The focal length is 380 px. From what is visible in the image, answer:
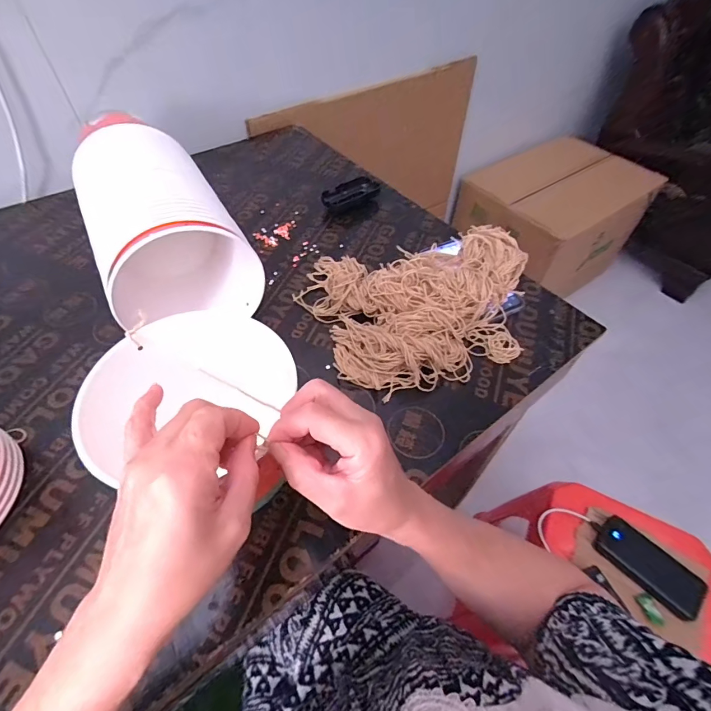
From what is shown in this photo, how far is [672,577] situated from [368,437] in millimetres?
706

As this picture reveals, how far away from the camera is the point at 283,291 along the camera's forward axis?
1.850 feet

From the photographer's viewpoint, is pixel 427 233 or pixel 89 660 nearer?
pixel 89 660

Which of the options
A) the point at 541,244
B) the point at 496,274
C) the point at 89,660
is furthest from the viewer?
the point at 541,244

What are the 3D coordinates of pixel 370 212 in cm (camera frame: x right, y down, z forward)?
(2.8, -26.0, 69.7)

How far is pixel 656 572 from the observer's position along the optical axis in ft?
2.083

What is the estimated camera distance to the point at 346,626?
46.8cm

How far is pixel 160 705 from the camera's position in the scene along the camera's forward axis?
292 millimetres

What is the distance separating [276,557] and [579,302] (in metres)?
2.258

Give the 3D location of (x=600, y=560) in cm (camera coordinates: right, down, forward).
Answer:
(42.1, 35.2, 65.9)

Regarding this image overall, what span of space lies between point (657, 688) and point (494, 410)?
10.67 inches

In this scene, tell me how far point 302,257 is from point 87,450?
0.422 meters

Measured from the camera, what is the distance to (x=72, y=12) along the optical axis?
0.617 meters

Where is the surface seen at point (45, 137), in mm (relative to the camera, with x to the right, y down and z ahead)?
(-543, -382, 673)

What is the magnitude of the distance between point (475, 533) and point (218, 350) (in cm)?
27.3

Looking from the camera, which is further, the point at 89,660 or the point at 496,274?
the point at 496,274

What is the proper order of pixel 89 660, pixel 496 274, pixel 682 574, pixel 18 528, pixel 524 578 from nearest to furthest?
pixel 89 660, pixel 524 578, pixel 18 528, pixel 496 274, pixel 682 574

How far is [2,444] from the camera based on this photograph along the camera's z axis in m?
0.383

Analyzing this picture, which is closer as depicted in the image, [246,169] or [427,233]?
[427,233]

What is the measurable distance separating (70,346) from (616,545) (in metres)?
0.902

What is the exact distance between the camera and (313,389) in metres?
0.274

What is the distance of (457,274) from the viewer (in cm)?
50.7

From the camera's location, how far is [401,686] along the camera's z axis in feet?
0.952
